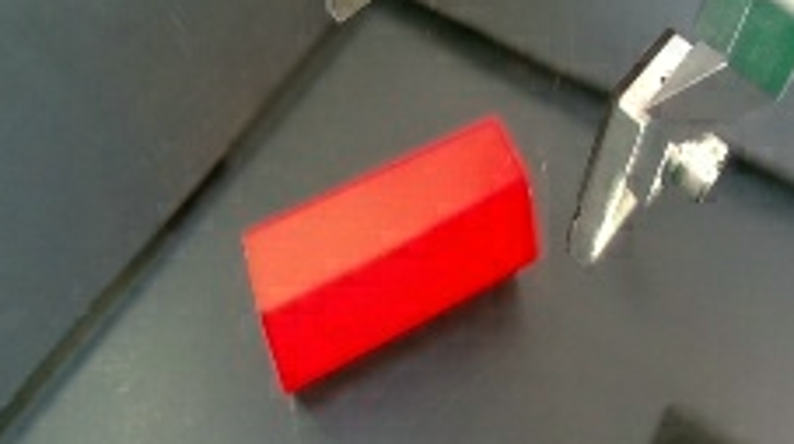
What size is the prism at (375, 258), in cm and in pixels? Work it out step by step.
Physical size ≈ 10.1 cm
Opposite edges: (259, 317), (531, 181)
Size in the image = √((531 − 259)² + (317 − 181)²) = 304 px
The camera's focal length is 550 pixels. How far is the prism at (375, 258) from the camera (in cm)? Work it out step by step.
Depth = focal length × physical size ÷ size in the image = 550 × 10.1 ÷ 304 = 18.3 cm
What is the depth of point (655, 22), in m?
0.258
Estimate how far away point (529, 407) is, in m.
0.206
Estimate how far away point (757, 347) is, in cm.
21.4
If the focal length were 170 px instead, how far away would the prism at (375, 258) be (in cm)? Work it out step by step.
Depth = focal length × physical size ÷ size in the image = 170 × 10.1 ÷ 304 = 5.6 cm
